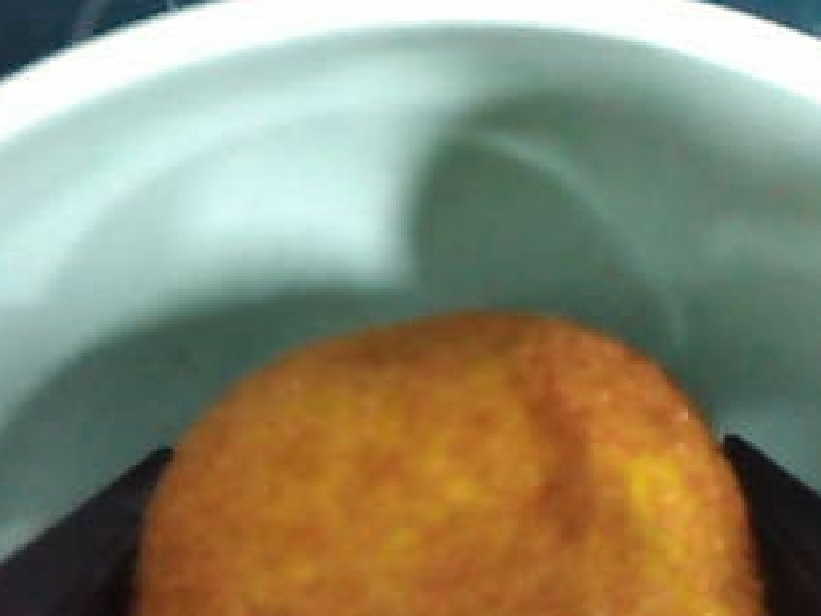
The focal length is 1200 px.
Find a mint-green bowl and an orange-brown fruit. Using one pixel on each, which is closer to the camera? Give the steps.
Mint-green bowl: at (248, 163), depth ≈ 11.7 cm
Orange-brown fruit: at (447, 588), depth ≈ 8.8 cm
Compare the depths: 8.8 < 11.7
Answer: orange-brown fruit
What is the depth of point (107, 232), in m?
0.112
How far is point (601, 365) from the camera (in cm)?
10.2
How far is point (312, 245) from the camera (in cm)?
12.9
